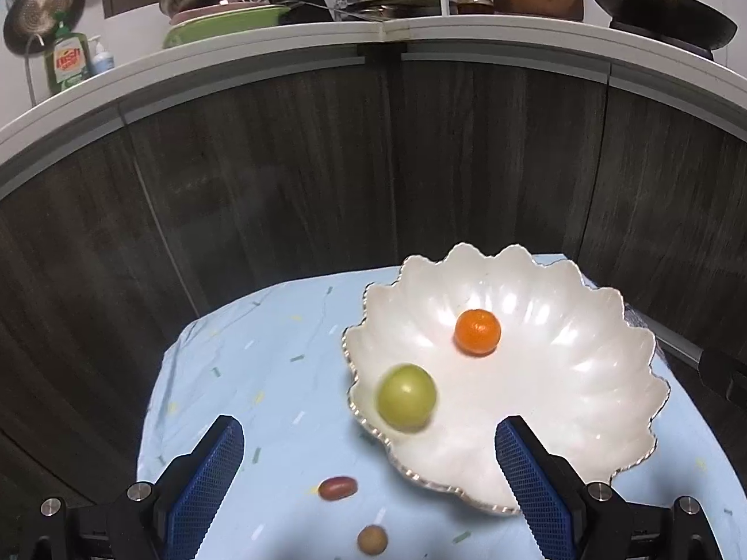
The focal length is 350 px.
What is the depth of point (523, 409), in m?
0.289
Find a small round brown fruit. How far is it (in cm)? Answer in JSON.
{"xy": [372, 540], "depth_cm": 21.2}
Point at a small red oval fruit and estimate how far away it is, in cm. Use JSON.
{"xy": [337, 488], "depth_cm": 24.9}
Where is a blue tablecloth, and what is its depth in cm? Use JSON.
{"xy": [236, 370], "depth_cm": 35.4}
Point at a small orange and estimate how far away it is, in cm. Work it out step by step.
Position in the image: (478, 331)
Opposite edges: (473, 356), (482, 309)
Apparent span = sqrt((482 - 473)^2 + (356 - 309)^2) = 48 px
Real span: about 4.5 cm
Depth = focal length * real span / apparent span = 350 * 4.5 / 48 = 32.8 cm
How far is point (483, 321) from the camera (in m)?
0.323
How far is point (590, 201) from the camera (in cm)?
40.3
